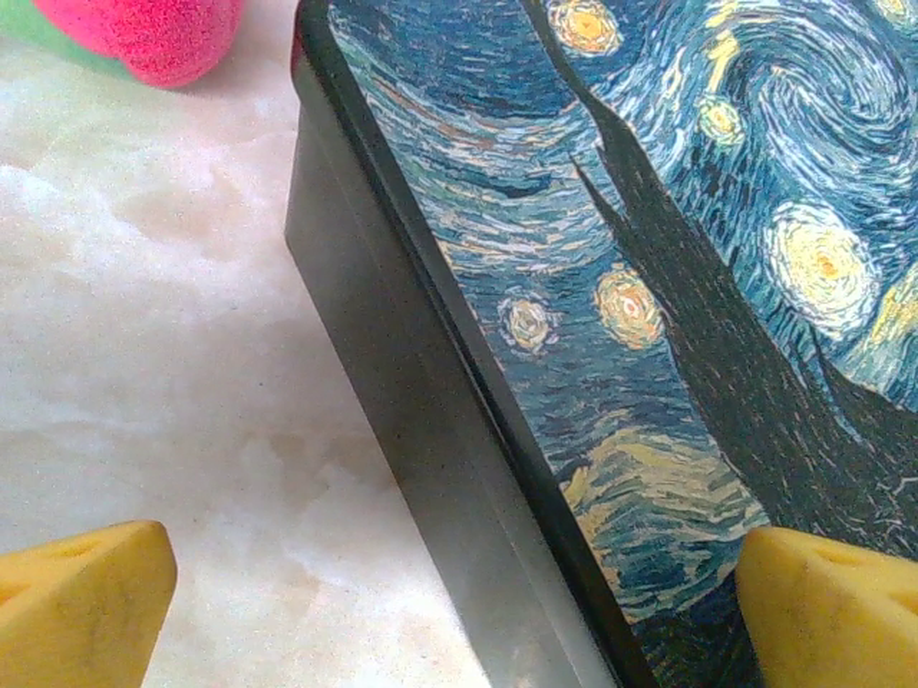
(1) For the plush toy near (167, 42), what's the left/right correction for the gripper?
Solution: Estimate: 6.6 cm left.
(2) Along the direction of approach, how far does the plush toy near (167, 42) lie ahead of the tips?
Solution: 7.5 cm forward.
